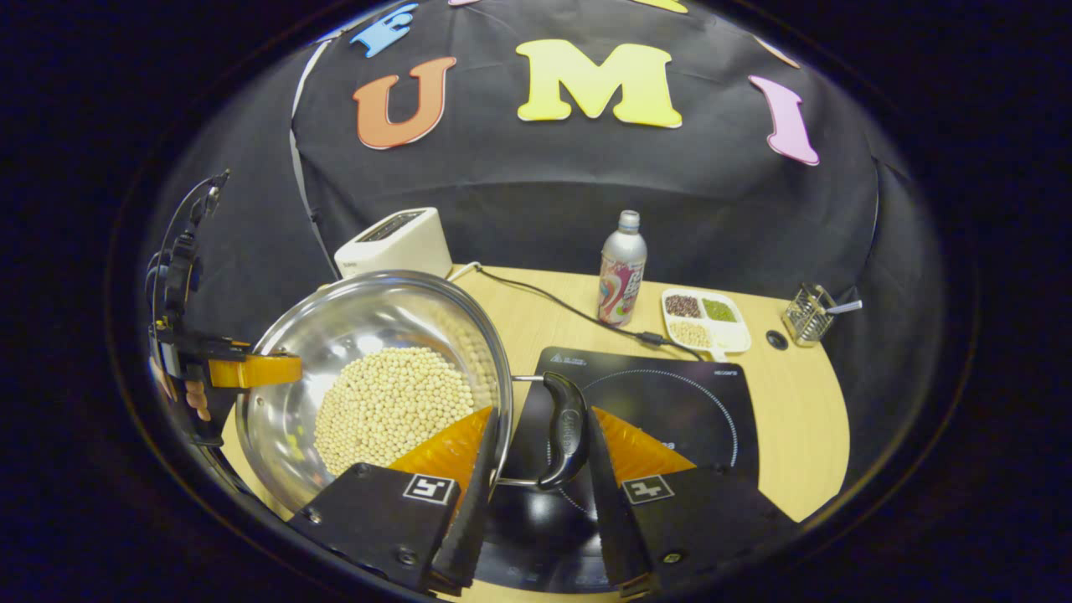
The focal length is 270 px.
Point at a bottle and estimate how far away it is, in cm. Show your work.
Pixel: (622, 268)
Edge pixels: (600, 263), (643, 272)
Size in pixels = √((643 - 600)² + (272 - 263)²) = 44 px
True size ≈ 6.4 cm
Depth = focal length × true size / size in pixels = 270 × 6.4 / 44 = 39.3 cm
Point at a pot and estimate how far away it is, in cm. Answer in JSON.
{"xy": [351, 334], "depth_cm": 20.9}
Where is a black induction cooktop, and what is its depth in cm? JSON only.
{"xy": [670, 403], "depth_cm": 25.5}
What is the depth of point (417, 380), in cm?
19.4
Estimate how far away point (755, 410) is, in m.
0.258
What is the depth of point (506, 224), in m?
0.645
